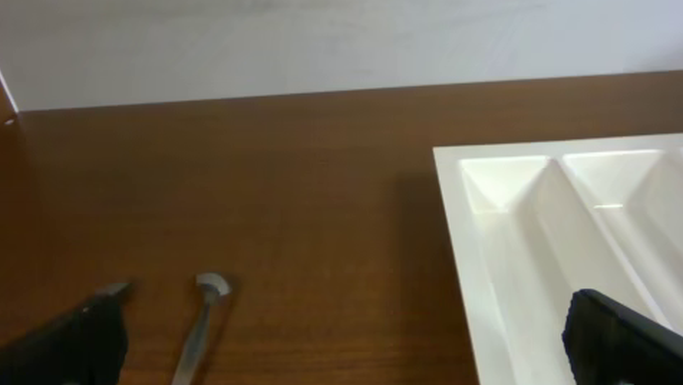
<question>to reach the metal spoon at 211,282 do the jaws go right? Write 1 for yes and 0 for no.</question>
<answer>0</answer>
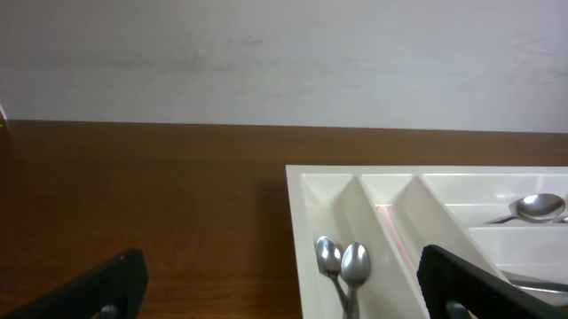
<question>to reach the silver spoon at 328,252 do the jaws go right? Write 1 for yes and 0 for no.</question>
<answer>1</answer>
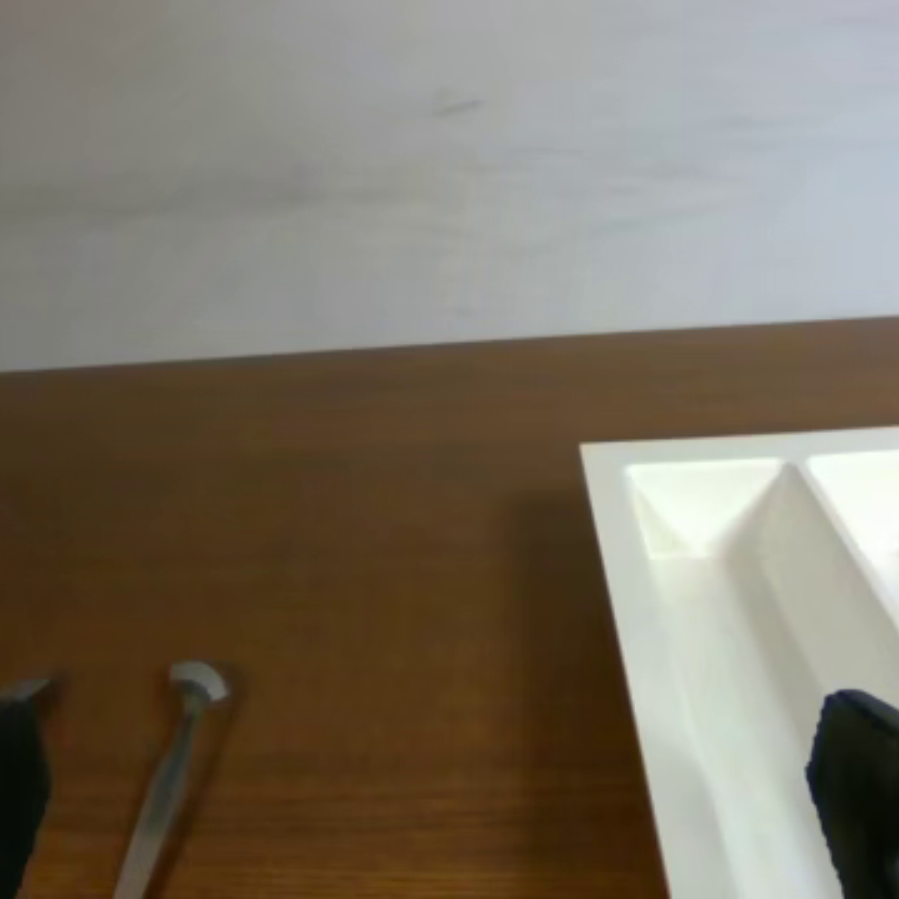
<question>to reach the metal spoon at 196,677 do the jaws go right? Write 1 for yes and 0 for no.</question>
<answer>0</answer>
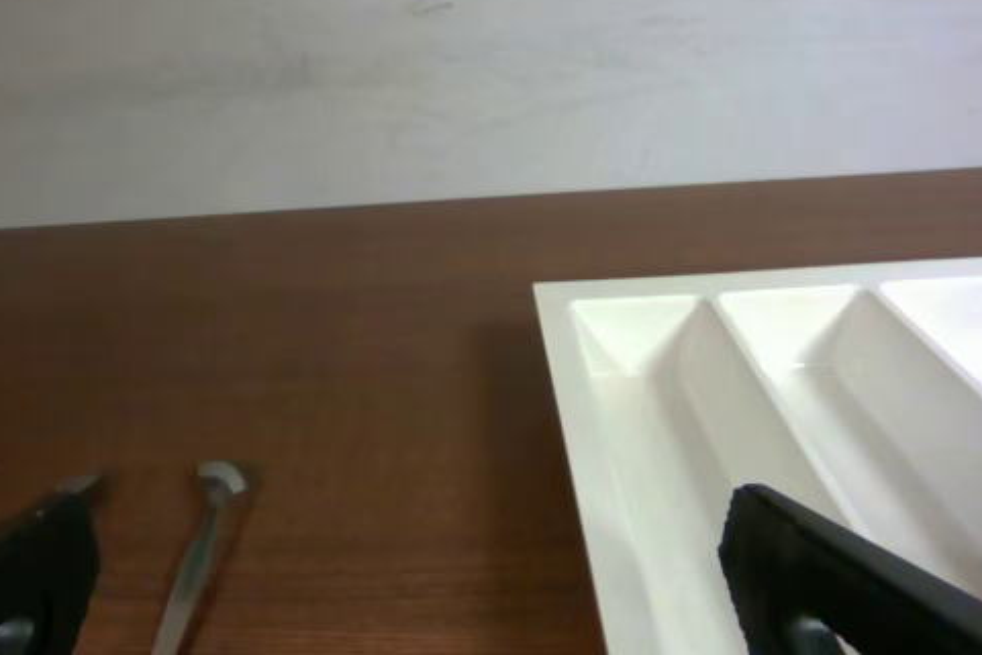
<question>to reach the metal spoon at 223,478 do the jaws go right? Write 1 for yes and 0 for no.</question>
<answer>0</answer>
